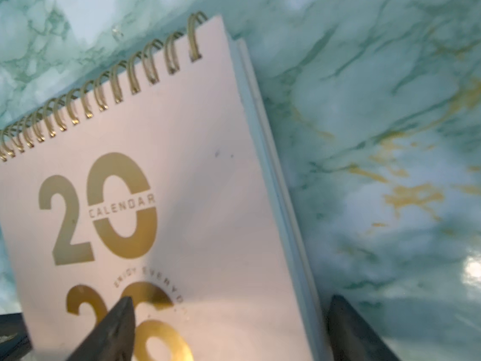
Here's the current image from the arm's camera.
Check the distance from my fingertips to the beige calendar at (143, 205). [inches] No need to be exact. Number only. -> 2
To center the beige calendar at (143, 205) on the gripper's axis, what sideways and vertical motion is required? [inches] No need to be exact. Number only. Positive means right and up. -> (-1, 1)
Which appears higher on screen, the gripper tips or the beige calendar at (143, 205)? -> the beige calendar at (143, 205)
